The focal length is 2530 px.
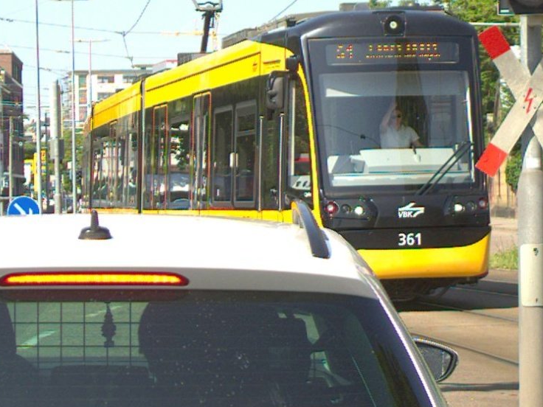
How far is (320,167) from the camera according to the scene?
1203 inches

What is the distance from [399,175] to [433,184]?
79 cm

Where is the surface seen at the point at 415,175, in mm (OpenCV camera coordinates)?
(1648, -318, 28982)

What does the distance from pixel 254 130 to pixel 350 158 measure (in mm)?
3581

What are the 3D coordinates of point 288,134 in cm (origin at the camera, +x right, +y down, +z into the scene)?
(19, -82, 3037)

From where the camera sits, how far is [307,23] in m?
31.4

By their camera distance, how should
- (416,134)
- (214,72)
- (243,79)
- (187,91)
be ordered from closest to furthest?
(416,134) < (243,79) < (214,72) < (187,91)

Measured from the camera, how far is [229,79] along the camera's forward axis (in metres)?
34.3

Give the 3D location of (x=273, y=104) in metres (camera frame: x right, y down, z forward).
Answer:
(0.02, -1.17, 30.09)

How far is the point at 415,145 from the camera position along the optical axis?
3085 cm

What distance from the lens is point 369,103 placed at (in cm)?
3097

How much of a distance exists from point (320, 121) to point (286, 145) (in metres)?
0.79

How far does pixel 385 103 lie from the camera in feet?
102

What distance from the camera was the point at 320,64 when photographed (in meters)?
30.1

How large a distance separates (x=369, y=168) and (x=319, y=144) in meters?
0.65

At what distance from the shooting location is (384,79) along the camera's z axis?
1188 inches

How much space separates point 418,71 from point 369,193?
160cm

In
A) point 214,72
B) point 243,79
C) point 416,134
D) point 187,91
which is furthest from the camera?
point 187,91

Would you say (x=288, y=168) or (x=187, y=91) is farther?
(x=187, y=91)

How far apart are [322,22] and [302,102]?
3.44 ft

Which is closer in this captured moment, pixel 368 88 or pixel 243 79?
pixel 368 88

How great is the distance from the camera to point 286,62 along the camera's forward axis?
98.9 ft

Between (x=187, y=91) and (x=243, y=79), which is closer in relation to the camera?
(x=243, y=79)
